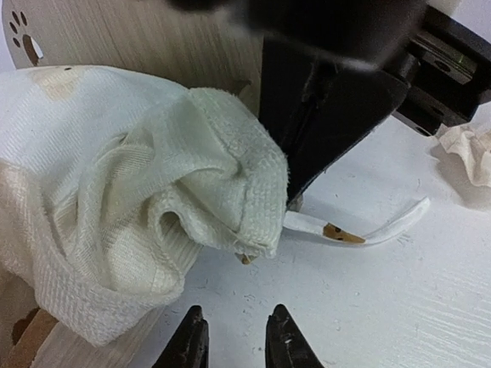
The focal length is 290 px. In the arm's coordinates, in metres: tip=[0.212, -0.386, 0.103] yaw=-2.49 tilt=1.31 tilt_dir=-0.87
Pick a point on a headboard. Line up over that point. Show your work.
Headboard: pixel (62, 20)
Spot straight below the gripper: (270, 365)
Offset right in the image ≈ -0.145 m
Offset up in the image ≈ 0.211 m
Image right, in the arm's axes = (cos(yaw), sin(yaw)) = (cos(-2.49), sin(-2.49)) = (-0.795, -0.606)
Image up, in the arm's axes = (-sin(yaw), cos(yaw)) = (0.606, -0.795)
Move = offset right × image right + offset up × image up = -0.145 × (-0.795, -0.606) + 0.211 × (0.606, -0.795) = (0.243, -0.080) m
New position = tip + move = (0.212, -0.386) + (0.243, -0.080) = (0.455, -0.466) m
Distance to move = √(0.243² + (-0.080)²) = 0.256 m
Lined up before the move (within 0.02 m)? 0.256 ≥ 0.02, so no
